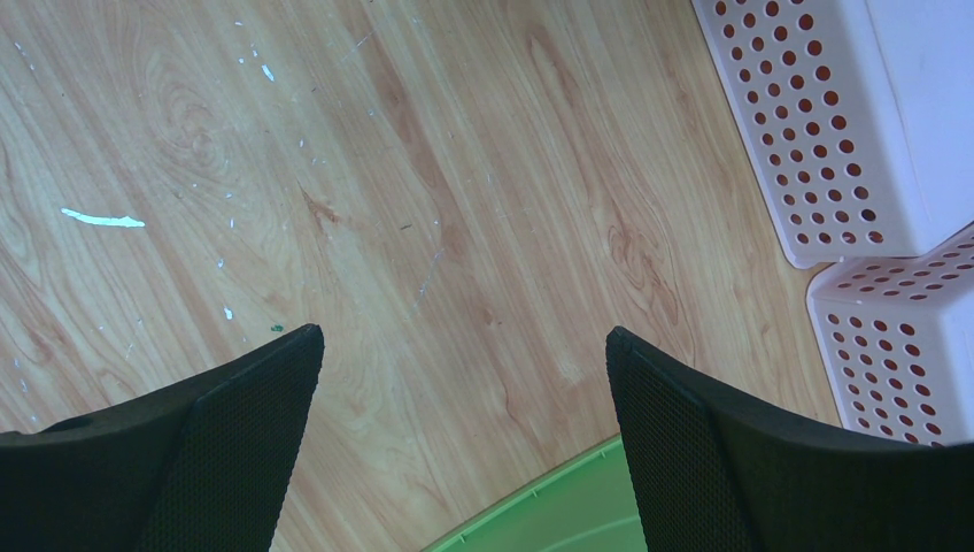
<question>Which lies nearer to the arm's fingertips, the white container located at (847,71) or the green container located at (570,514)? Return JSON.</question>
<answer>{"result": "green container"}</answer>
